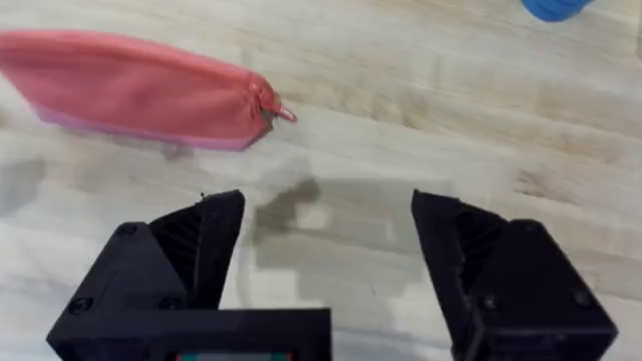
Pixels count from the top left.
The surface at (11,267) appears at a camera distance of 35.4 cm.
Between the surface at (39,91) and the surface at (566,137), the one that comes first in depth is the surface at (39,91).
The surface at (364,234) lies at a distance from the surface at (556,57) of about 30.0 cm.
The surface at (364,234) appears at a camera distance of 38.6 cm.
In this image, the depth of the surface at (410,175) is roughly 39.5 cm.
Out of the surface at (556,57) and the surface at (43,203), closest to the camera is the surface at (43,203).
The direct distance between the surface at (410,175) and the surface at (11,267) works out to 40.6 cm.
